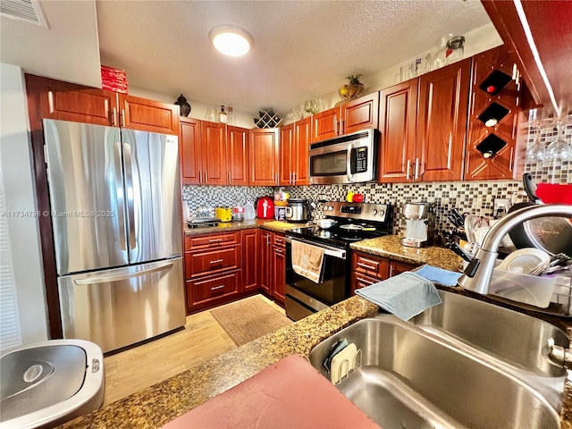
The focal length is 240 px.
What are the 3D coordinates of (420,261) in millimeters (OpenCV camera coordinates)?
(799, 279, 1396)

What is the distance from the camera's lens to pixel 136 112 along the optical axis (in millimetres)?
2094

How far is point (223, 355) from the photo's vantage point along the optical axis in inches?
22.1

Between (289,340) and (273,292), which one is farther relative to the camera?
(273,292)

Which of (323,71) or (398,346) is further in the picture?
(323,71)

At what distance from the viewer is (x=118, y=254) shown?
1.88 m

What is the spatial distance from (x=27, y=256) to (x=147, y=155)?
1068mm

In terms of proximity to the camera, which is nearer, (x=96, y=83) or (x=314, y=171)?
(x=96, y=83)

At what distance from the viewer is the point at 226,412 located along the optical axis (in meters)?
0.40

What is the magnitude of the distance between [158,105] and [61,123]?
2.52ft

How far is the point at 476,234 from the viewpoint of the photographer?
1.27m

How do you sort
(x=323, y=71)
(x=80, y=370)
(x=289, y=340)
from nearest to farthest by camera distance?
(x=289, y=340)
(x=80, y=370)
(x=323, y=71)

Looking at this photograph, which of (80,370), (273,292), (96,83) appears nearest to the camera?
(80,370)

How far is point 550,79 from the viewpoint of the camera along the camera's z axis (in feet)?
2.68

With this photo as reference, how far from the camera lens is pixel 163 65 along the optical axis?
2162mm

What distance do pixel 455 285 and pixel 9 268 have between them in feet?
8.77

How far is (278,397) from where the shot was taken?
0.43 metres

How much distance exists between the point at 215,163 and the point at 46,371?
2.26 meters

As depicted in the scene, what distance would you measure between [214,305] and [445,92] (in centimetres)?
287

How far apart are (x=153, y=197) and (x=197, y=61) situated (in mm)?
1262

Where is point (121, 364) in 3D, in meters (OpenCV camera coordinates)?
(-1.28, 1.17, 1.84)

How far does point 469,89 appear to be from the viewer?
152cm

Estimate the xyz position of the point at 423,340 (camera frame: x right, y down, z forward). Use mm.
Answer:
(465, 425, 796)
